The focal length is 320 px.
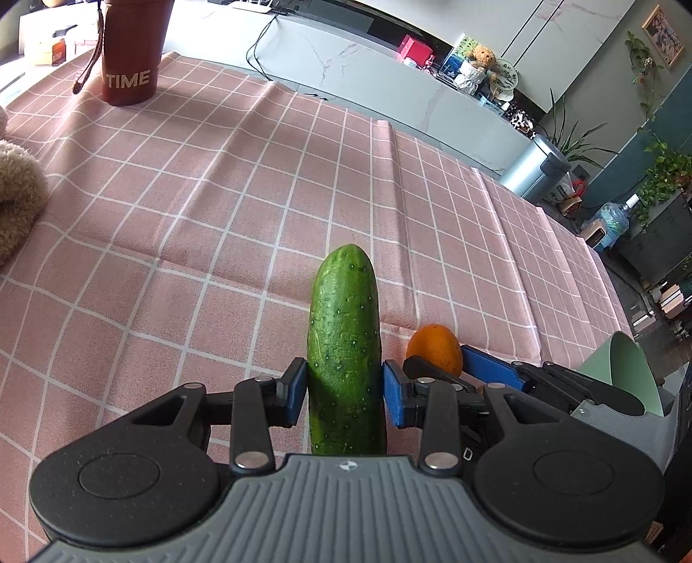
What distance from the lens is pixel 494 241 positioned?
0.373 metres

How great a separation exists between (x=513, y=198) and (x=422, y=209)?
0.859 ft

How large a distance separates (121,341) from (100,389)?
3.2 cm

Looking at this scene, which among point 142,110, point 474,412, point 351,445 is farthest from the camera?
point 142,110

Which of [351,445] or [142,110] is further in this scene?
[142,110]

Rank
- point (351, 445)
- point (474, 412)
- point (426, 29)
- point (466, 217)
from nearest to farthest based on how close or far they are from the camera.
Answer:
point (474, 412), point (351, 445), point (466, 217), point (426, 29)

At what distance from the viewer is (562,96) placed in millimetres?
1411

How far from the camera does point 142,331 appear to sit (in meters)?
0.158

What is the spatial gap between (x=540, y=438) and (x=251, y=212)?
0.235 metres

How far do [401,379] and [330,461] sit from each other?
0.191ft

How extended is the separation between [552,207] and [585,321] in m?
1.981

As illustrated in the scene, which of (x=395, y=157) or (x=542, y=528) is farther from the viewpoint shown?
(x=395, y=157)

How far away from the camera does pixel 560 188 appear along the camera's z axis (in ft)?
5.816

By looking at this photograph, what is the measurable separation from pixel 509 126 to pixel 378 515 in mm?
1903

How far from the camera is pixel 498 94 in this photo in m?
1.420

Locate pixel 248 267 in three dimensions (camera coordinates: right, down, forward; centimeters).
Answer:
(-6.7, -1.5, 21.1)

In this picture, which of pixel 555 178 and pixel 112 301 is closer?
pixel 112 301

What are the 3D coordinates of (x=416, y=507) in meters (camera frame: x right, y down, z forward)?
(0.012, 0.039, 0.047)

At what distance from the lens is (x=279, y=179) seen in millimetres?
274

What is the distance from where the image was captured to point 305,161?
30.3cm

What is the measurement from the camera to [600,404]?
13.1 cm

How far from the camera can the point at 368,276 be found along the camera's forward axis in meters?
0.161

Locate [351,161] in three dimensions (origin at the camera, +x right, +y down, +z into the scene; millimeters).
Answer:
(4, -139, 335)
